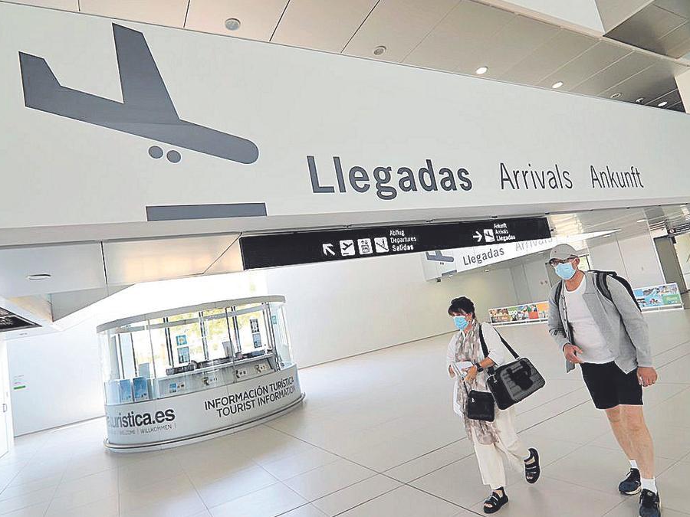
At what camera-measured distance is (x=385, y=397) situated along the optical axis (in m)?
8.24

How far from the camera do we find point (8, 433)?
397 inches

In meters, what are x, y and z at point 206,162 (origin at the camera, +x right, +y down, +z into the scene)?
(-1.02, -0.71, 3.12)

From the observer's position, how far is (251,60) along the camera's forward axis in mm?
3552

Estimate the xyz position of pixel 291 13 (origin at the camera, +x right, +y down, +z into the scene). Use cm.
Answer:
(-69, -316, 543)

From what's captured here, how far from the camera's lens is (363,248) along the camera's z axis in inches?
163

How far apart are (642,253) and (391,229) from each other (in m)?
14.7

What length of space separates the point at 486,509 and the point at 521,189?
3234 mm

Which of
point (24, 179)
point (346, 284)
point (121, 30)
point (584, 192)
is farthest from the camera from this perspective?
point (346, 284)

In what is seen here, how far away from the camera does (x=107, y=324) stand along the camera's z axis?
8.59m

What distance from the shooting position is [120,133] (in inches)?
113

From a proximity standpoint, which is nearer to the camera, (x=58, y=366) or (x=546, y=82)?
(x=546, y=82)

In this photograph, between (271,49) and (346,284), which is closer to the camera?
(271,49)

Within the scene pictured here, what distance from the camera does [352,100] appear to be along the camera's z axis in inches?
154

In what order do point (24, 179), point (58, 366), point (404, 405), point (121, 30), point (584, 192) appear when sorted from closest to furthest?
point (24, 179), point (121, 30), point (584, 192), point (404, 405), point (58, 366)

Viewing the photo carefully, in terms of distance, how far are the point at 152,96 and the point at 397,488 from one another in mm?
3875

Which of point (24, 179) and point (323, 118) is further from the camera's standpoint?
point (323, 118)

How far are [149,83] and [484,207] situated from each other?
332cm

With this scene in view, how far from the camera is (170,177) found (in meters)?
2.99

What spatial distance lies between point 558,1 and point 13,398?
1642cm

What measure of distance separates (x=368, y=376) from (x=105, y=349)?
6.42 metres

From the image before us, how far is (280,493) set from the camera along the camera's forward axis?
4.27 meters

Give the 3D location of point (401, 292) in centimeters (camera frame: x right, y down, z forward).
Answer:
(263, 161, 1973)
